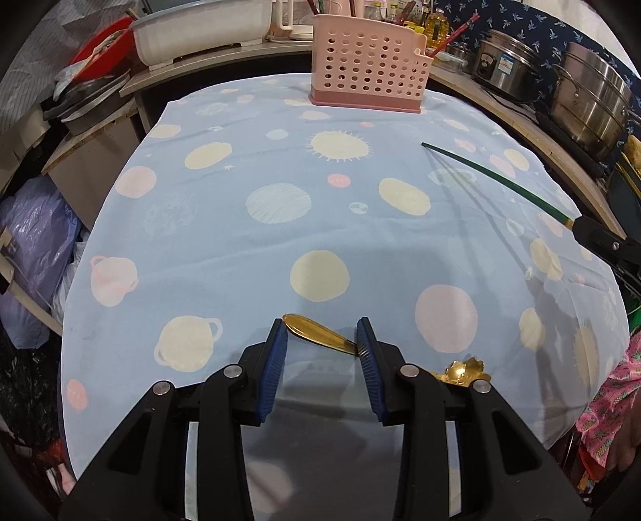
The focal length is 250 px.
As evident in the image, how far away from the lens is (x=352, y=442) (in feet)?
0.311

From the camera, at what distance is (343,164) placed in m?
0.216

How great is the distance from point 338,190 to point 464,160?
18.1 cm

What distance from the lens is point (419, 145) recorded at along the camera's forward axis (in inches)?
10.11

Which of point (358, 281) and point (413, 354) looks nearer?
point (413, 354)

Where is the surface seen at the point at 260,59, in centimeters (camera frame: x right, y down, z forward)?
(-15.5, -51.1, 45.9)

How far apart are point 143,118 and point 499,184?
29.64 inches

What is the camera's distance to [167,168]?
0.203 metres

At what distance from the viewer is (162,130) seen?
25.7 cm

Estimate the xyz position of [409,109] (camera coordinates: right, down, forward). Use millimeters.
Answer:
(143, -245, 330)

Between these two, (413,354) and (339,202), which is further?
(339,202)

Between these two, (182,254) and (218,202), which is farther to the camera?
(218,202)

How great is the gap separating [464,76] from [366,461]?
1.100 m

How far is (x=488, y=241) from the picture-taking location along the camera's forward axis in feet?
0.576

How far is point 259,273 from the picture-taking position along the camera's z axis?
0.478 feet

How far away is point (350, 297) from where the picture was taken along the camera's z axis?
5.53 inches

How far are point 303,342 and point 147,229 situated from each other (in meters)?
0.149

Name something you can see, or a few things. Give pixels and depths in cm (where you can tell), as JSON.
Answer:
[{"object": "blue cloth", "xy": [240, 239], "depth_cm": 15.9}, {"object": "green chopstick", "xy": [492, 175]}, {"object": "holder", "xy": [368, 65], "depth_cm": 26.3}, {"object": "flower-shaped bowl", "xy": [465, 370], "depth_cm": 11.2}, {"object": "grey-white tub", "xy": [200, 35]}, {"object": "gold spoon", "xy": [315, 331], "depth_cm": 12.5}]
